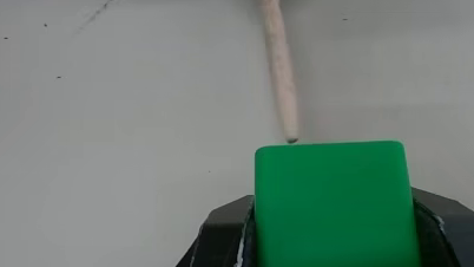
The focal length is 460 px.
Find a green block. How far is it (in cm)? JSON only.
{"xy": [338, 222], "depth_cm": 7.7}
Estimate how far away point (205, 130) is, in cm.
11.2
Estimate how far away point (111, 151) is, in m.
0.111
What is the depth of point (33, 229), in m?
0.103
